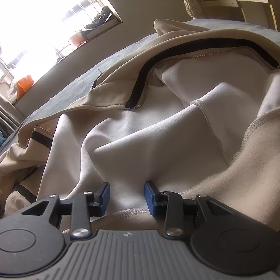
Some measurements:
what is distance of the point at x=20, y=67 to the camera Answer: Somewhere near 156.6 cm.
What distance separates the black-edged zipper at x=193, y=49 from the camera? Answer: Around 18.1 cm.
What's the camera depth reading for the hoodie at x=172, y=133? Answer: It's about 11.9 cm away.
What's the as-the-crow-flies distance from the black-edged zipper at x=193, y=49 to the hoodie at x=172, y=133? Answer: My estimate is 14.0 cm.
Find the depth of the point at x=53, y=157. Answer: Close to 16.0 cm.
